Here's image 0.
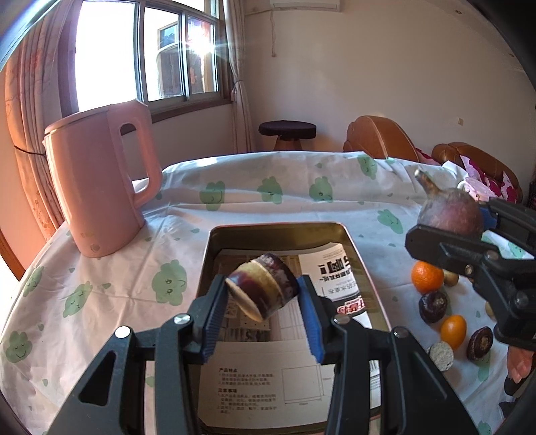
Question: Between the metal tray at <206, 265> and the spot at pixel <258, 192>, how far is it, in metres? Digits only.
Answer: 0.183

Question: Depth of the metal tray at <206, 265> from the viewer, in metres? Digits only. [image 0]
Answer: 0.186

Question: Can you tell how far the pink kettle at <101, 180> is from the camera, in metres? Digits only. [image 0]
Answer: 0.214

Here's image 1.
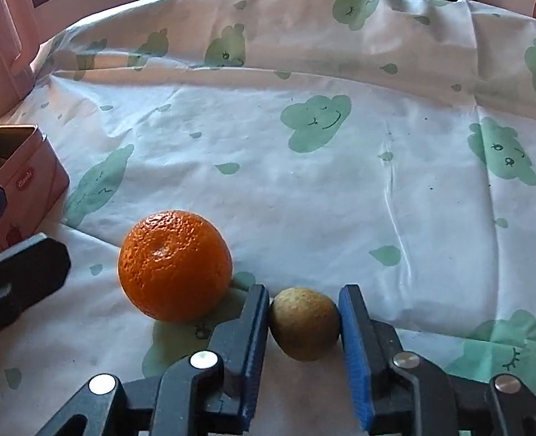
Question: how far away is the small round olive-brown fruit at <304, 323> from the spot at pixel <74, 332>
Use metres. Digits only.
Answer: 0.112

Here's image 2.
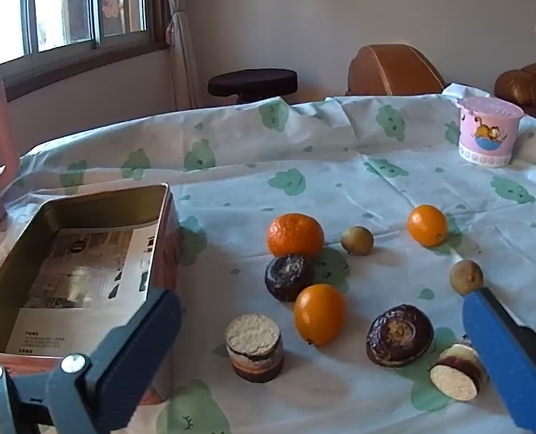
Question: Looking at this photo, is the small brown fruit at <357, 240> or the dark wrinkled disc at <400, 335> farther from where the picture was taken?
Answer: small brown fruit

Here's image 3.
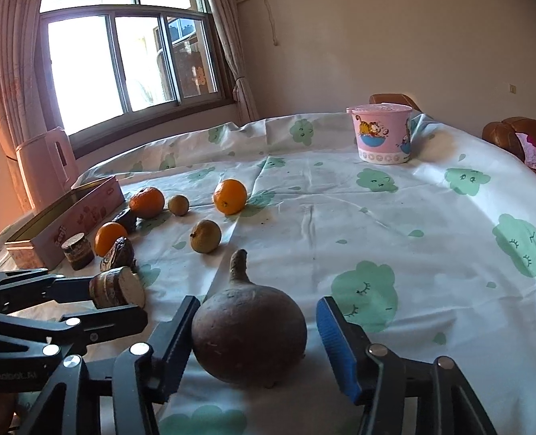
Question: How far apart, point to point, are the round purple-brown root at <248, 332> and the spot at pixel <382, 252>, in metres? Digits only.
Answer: 0.124

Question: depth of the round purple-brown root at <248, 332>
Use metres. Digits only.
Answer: 0.079

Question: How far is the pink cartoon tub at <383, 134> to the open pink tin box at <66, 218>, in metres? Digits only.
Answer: 0.450

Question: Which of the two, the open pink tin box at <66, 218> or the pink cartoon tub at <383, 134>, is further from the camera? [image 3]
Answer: pink cartoon tub

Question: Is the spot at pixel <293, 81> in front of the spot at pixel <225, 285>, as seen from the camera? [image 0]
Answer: no

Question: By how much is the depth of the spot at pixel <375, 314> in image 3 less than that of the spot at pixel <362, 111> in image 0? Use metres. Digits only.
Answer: 1.766

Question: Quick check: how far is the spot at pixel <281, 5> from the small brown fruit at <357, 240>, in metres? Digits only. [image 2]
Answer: 2.449

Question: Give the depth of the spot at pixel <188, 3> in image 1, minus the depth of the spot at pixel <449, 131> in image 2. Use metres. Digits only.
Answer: -0.178

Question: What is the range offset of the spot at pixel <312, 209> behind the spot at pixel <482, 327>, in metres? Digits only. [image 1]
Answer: 0.056

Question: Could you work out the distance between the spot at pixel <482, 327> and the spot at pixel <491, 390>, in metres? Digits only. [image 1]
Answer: 0.063

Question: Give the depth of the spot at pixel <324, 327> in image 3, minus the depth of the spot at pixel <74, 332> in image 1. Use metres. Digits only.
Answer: -0.040

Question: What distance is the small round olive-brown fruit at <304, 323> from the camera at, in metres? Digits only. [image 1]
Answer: 0.107

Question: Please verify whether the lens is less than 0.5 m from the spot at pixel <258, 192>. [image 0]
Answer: yes

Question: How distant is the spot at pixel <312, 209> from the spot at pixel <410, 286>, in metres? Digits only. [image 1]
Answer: 0.062

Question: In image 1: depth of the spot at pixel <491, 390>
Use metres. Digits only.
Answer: 0.059

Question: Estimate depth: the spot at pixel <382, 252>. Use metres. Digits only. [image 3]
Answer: 0.163

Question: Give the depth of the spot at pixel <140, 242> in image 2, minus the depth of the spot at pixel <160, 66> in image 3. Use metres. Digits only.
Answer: -1.294

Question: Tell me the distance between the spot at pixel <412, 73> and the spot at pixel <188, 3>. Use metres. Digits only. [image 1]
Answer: 0.241

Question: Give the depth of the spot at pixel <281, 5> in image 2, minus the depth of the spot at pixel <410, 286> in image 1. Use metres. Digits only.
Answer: 2.016

